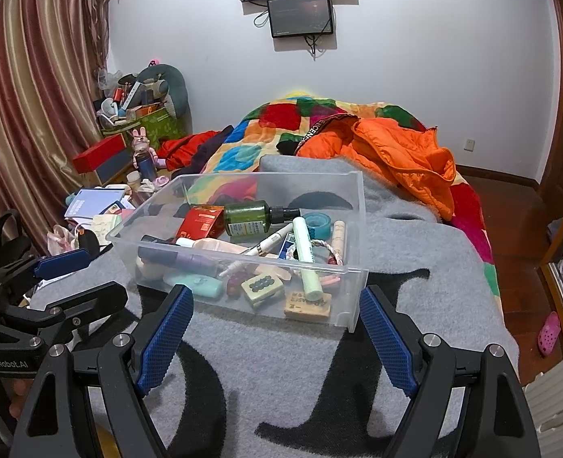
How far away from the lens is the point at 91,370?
0.053 metres

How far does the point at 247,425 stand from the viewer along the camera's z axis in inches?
5.23

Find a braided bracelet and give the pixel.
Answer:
[319,249]

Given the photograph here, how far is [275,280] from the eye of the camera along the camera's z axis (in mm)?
182

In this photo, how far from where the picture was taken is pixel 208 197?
0.347 m

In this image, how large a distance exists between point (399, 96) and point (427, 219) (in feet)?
4.762

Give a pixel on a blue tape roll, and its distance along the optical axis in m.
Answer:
(317,222), 0.299 m

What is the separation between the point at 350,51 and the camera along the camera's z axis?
127.3 cm

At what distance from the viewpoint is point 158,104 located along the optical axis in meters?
1.550

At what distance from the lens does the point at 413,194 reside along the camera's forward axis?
41.8 cm

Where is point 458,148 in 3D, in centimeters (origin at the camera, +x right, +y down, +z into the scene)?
(134.7, -60.0, 147.7)

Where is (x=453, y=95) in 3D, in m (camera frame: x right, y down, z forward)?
(1.202, -0.910, 1.244)

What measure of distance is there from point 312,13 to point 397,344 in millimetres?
1697

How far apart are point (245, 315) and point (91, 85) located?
7.420ft

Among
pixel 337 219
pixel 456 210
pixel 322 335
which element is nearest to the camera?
pixel 322 335

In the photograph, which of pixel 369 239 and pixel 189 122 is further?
pixel 189 122

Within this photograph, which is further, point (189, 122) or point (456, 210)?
point (189, 122)

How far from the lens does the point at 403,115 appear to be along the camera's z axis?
76.7 centimetres

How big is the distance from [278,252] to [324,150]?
33.5 centimetres
